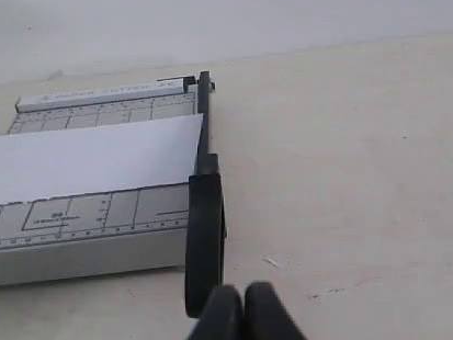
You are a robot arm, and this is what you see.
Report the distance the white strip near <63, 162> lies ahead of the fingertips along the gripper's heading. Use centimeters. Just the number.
31.7
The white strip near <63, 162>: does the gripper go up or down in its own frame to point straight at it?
down
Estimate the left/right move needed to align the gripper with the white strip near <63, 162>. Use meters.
left: 0.140
